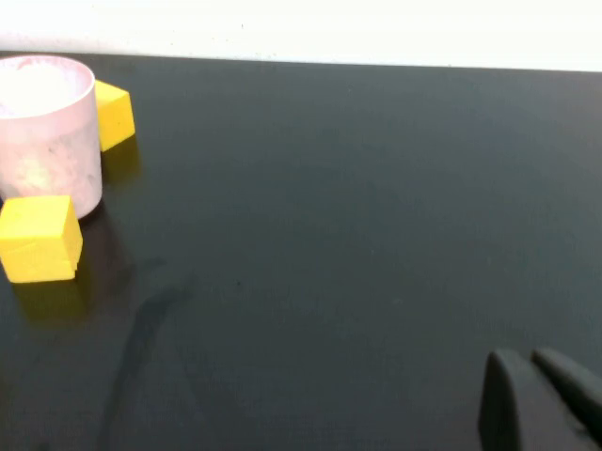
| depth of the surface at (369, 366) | 0.309 metres |
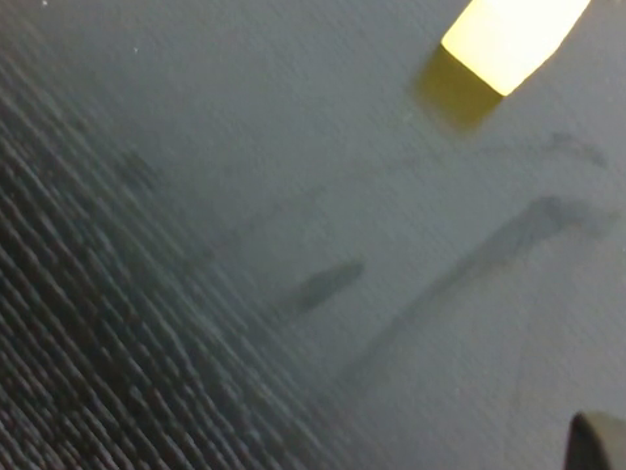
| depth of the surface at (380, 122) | 0.323 metres |
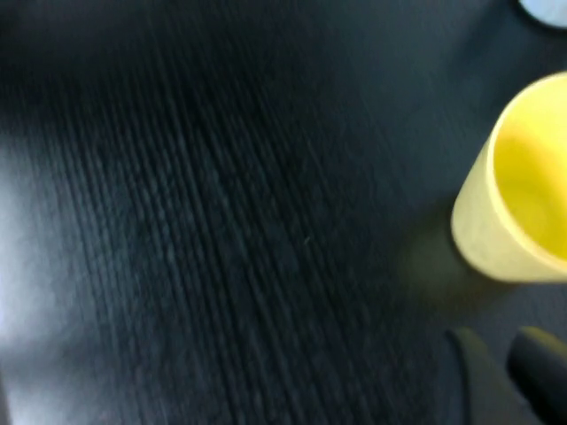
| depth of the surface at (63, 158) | 0.302 metres |
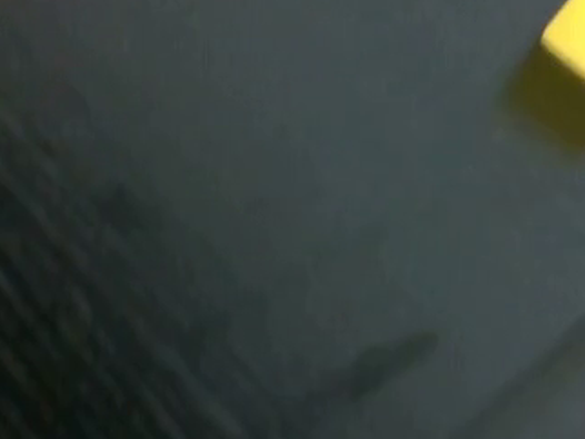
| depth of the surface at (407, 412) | 0.285 metres |
